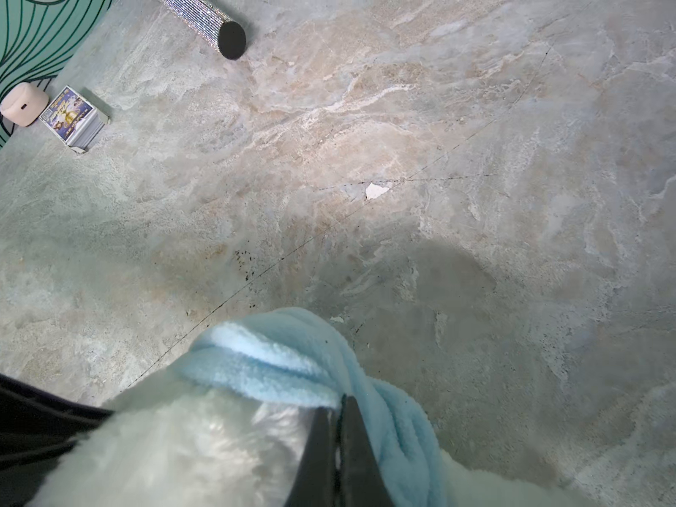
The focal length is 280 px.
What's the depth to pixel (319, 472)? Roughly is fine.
About 64 mm from the camera.
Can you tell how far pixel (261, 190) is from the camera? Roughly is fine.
290 mm, roughly.
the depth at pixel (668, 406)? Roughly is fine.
Around 175 mm.
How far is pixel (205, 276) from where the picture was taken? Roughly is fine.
Maybe 279 mm.
